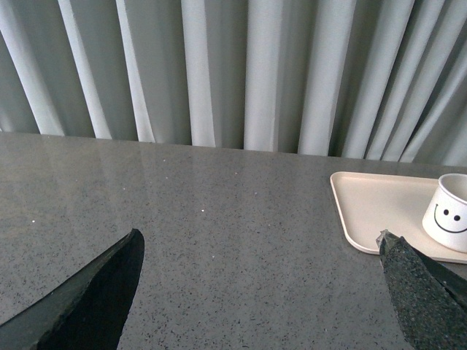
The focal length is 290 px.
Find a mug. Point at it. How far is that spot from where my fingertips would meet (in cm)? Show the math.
Where the fingertips would meet: at (258, 240), depth: about 10.2 cm
Mug: at (445, 219), depth: about 41.3 cm
Forward = object depth - fingertip depth = 41.3 - 10.2 = 31.1 cm
Right of the fingertips: about 29.6 cm
Down from the fingertips: about 3.6 cm
Straight-line distance = sqrt(forward^2 + right^2 + down^2) = sqrt(31.1^2 + 29.6^2 + 3.6^2) = 43.1 cm
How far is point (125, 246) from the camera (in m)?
0.087
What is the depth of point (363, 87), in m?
0.590
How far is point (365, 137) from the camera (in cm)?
64.6
